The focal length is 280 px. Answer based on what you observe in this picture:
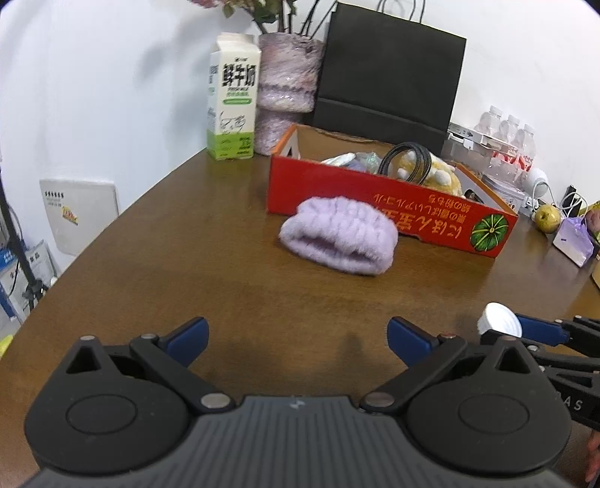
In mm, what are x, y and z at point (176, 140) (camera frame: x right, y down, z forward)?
(-303, -272, 611)

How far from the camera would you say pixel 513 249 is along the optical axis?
360mm

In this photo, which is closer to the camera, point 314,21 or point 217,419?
point 217,419

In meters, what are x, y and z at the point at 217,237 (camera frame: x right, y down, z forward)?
(-0.081, -0.013, 0.271)

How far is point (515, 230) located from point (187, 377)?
0.601m

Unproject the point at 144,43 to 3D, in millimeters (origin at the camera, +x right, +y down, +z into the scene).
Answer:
(-373, -502, 463)

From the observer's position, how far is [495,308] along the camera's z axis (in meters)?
0.177

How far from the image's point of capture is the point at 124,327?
0.164 meters

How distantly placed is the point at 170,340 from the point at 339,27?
1.695ft

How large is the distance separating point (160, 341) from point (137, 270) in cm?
14.7

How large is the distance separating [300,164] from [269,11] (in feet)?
1.084

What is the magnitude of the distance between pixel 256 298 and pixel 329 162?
22.9 cm

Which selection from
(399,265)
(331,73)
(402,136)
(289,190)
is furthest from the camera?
(402,136)

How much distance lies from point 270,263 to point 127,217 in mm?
181

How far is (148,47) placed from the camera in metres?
0.470

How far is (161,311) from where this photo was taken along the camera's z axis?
0.604 feet

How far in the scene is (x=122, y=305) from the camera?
0.590ft

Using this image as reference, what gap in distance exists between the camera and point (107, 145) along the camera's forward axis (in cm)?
61.6

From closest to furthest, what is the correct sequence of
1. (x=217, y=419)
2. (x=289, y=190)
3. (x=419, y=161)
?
(x=217, y=419), (x=289, y=190), (x=419, y=161)

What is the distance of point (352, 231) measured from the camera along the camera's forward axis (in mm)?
223

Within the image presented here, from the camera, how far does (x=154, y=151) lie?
2.058 ft

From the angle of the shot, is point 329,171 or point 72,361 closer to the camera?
point 72,361
